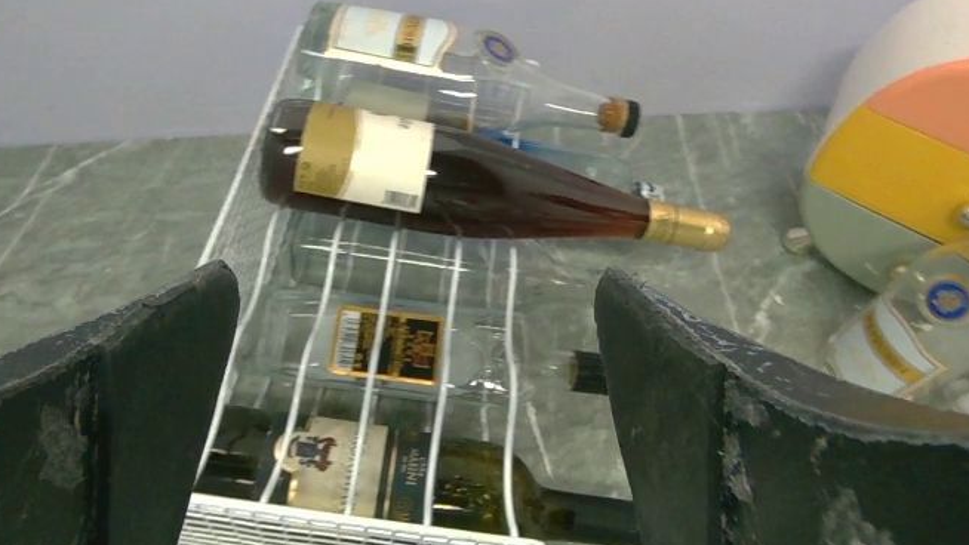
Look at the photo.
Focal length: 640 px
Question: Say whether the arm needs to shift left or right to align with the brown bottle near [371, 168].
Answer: left

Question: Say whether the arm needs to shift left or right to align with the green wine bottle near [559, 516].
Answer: right

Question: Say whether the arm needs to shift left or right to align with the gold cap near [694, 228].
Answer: right

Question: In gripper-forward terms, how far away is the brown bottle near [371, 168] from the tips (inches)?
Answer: 7.5

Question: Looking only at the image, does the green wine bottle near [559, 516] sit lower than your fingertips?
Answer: yes

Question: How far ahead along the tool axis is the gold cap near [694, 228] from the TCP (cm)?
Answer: 18.8

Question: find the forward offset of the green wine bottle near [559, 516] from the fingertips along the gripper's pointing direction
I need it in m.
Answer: 0.015

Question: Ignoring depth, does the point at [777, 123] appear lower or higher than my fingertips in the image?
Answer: higher

